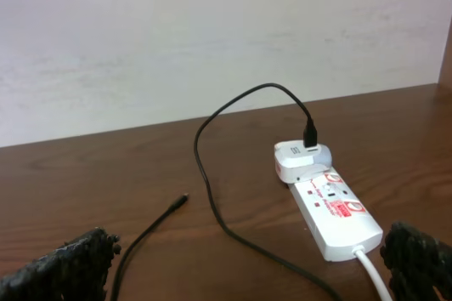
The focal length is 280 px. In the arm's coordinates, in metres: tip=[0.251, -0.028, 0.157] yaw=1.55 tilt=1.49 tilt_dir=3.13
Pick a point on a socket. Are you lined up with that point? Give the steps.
Socket: pixel (332, 208)
Spot straight below the gripper: below the picture
Gap right in the picture: about 0.087 m
Gap up in the picture: about 0.172 m
Picture right, in the arm's axes = (cos(yaw), sin(yaw)) = (cos(1.55), sin(1.55)) = (0.021, 1.000)
Picture up, in the arm's axes = (-sin(yaw), cos(yaw)) = (-1.000, 0.021)
Move = gap right * picture right + gap up * picture up = 0.087 * (0.021, 1.000) + 0.172 * (-1.000, 0.021) = (-0.170, 0.091) m
Target = tip + move = (0.251, -0.028) + (-0.170, 0.091) = (0.081, 0.063) m
Length of the move = sqrt((-0.170)^2 + 0.091^2) = 0.193 m
Lined up (within 0.02 m)? 0.193 >= 0.02, so no
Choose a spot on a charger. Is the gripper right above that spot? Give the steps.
Charger: pixel (198, 153)
Spot straight below the gripper: below the picture
Gap right in the picture: about -0.096 m
Gap up in the picture: about 0.362 m
Picture right, in the arm's axes = (cos(yaw), sin(yaw)) = (cos(1.55), sin(1.55)) = (0.021, 1.000)
Picture up, in the arm's axes = (-sin(yaw), cos(yaw)) = (-1.000, 0.021)
Move = gap right * picture right + gap up * picture up = -0.096 * (0.021, 1.000) + 0.362 * (-1.000, 0.021) = (-0.364, -0.088) m
Target = tip + move = (0.251, -0.028) + (-0.364, -0.088) = (-0.113, -0.116) m
Length of the move = sqrt((-0.364)^2 + (-0.088)^2) = 0.374 m
Lined up (within 0.02 m)? 0.374 >= 0.02, so no
